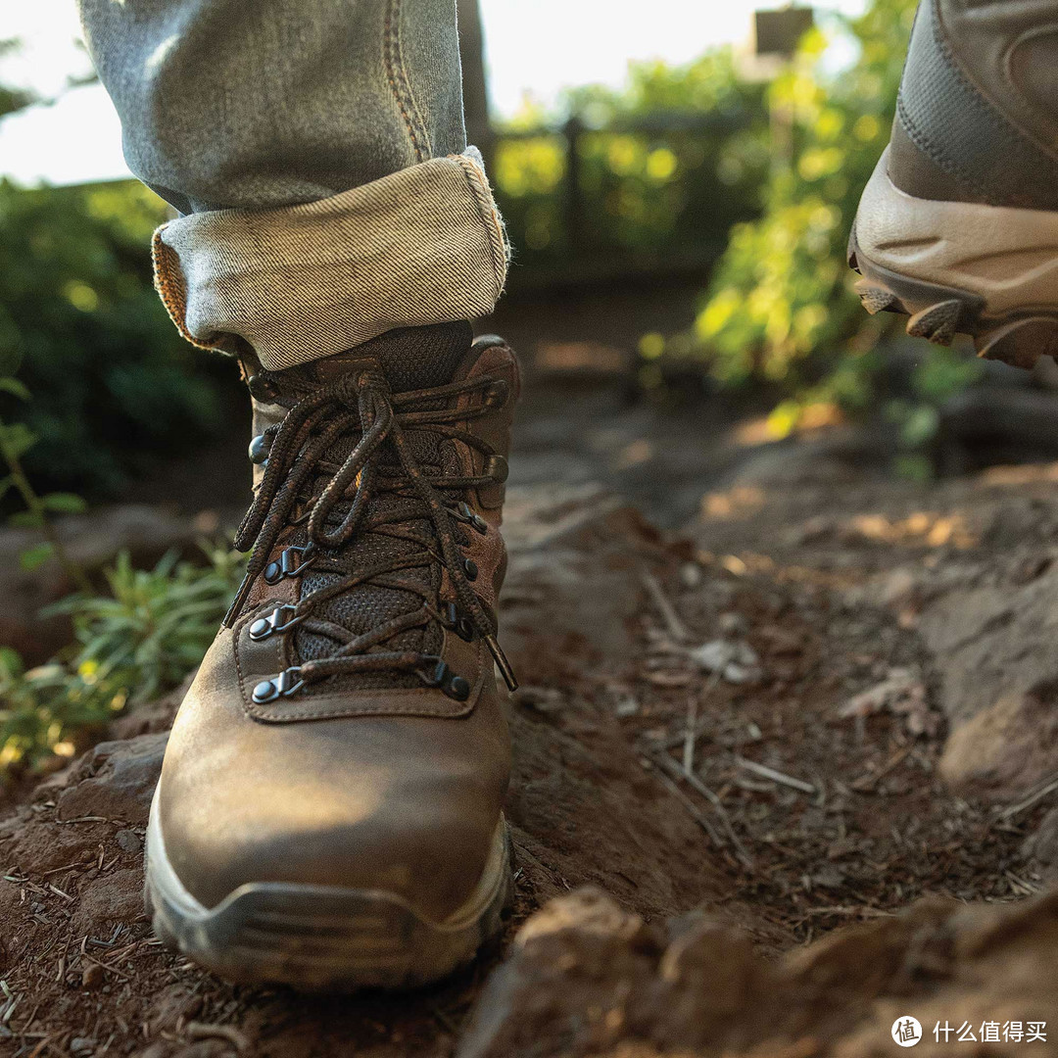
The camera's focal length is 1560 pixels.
how far away is the rolled jeans cuff from the camera in this shot
Report lengths in metres. Number only.
0.582
Depth estimate for the hiking boot at pixel (353, 683), please. Report lengths in metres. Number only.
0.540
Distance of the rubber outsole at pixel (321, 928) from the lens, in metres? Number only.
0.469
Range to pixel (303, 892), in metres? Number only.
0.471
Okay, how far behind pixel (278, 507) does pixel (1006, 779) sit, in metres? Number only.
0.114
Pixel (376, 257) — depth, in metres? Number only.
0.583
How much is the distance from the hiking boot at pixel (353, 683) to the rolled jeans cuff at pixel (336, 265), in metres? Number only.
0.158
